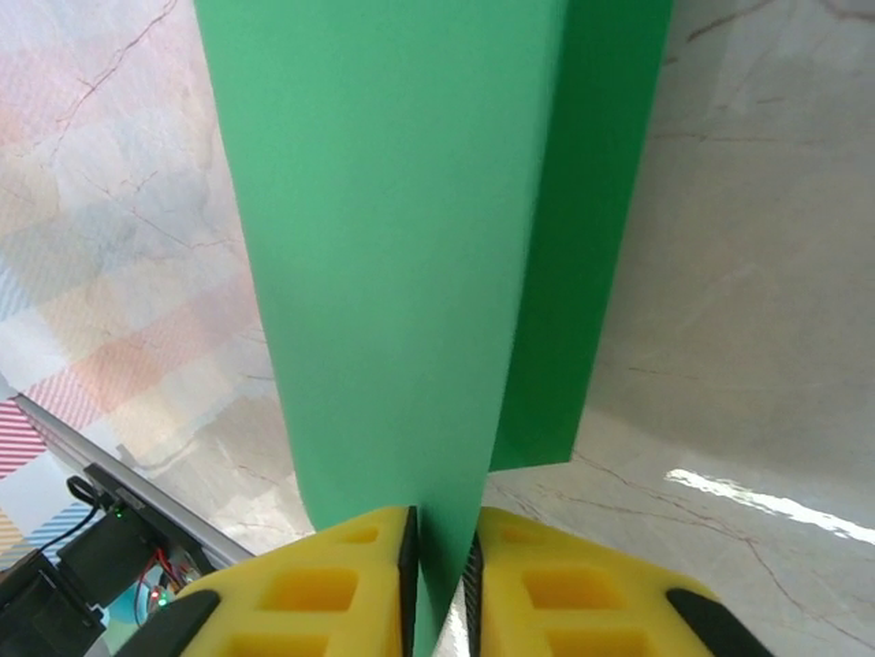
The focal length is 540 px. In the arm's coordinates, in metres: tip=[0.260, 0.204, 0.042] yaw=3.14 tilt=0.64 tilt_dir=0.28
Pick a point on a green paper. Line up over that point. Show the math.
Green paper: at (384, 123)
Going straight down, the gripper lands at: (439, 533)
Gap right in the picture ≈ -0.022 m
Gap up in the picture ≈ 0.061 m
Picture right, in the arm's axes = (cos(yaw), sin(yaw)) = (cos(3.14), sin(3.14)) = (-1.000, 0.002)
Picture up, in the arm's axes = (-sin(yaw), cos(yaw)) = (-0.002, -1.000)
Move = gap right × picture right + gap up × picture up = -0.022 × (-1.000, 0.002) + 0.061 × (-0.002, -1.000) = (0.022, -0.061) m
New position = tip + move = (0.260, 0.204) + (0.022, -0.061) = (0.282, 0.143) m
Distance to move = √(0.022² + (-0.061)²) = 0.065 m
Lined up before the move (within 0.02 m)? 0.065 ≥ 0.02, so no
